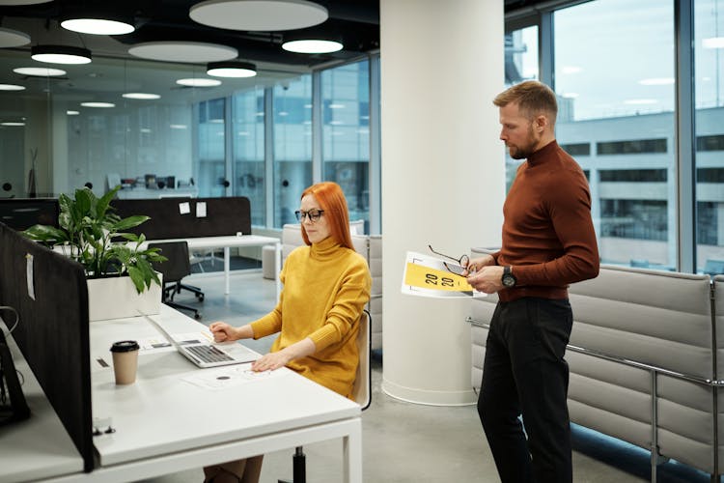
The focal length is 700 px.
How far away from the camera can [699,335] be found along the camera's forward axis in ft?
8.79

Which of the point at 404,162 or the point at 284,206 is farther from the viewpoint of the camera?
the point at 284,206

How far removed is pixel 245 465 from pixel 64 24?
5450 mm

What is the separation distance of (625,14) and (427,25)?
7.63 ft

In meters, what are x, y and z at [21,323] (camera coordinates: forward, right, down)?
(2.40, -1.16, 0.28)

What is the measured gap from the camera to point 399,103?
13.7 ft

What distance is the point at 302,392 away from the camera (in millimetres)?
1869

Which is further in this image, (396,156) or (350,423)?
(396,156)

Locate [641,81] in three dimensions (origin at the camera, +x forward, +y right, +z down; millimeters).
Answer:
(5426, 2156, -1233)

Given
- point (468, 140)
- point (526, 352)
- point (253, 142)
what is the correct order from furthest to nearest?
point (253, 142)
point (468, 140)
point (526, 352)

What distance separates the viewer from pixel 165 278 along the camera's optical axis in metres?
6.25

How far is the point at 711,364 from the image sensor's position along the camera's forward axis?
2.64 m

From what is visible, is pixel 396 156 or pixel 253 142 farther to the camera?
pixel 253 142

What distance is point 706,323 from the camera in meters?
2.65

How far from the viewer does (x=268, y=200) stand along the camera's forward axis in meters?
10.5

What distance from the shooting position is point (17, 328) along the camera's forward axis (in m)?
2.54

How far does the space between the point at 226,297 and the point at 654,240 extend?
4686mm

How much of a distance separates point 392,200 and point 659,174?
2.37 metres

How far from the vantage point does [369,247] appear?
500 centimetres

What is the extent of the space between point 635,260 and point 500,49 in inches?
91.8

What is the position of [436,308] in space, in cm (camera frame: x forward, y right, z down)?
(409, 43, 39)

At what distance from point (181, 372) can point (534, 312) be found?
110 centimetres

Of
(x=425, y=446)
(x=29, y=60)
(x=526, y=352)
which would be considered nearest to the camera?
(x=526, y=352)
